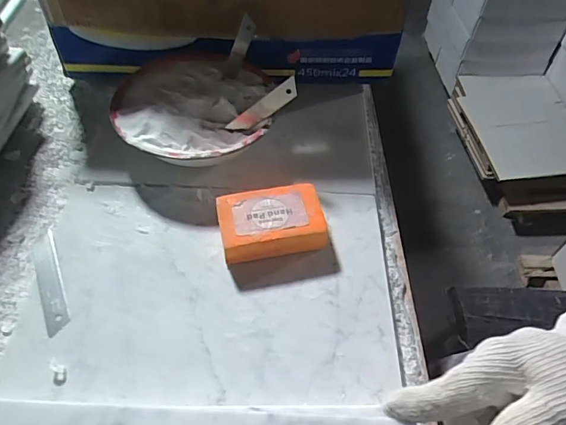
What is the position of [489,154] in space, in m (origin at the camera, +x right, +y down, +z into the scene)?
(0.670, -0.187, 1.416)

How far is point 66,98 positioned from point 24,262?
24.5 centimetres

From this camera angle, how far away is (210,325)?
363 millimetres

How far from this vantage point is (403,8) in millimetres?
525

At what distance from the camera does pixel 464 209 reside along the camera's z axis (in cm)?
149.4

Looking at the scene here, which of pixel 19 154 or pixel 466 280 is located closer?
pixel 19 154

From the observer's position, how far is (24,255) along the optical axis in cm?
41.5

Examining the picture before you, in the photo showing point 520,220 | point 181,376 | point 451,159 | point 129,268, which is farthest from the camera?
point 451,159

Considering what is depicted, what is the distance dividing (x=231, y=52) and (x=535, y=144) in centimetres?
133.3

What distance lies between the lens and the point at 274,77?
55.7cm

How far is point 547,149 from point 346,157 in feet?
4.26

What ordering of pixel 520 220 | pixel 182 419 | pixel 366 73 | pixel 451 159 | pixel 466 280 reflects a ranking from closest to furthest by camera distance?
pixel 182 419 → pixel 366 73 → pixel 466 280 → pixel 520 220 → pixel 451 159

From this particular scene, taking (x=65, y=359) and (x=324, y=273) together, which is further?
(x=324, y=273)

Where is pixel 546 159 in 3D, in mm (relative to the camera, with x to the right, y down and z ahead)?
(904, -181, 1492)

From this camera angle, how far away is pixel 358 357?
0.35m

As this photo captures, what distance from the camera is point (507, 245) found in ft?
4.50

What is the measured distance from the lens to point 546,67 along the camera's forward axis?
62.37 inches

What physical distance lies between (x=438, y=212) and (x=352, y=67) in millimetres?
1060

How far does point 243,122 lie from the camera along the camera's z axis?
451mm

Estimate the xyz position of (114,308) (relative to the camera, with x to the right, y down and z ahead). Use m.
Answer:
(-0.139, 0.079, 0.372)

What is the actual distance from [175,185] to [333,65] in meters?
0.25

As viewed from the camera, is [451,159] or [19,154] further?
[451,159]

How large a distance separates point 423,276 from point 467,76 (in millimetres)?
797
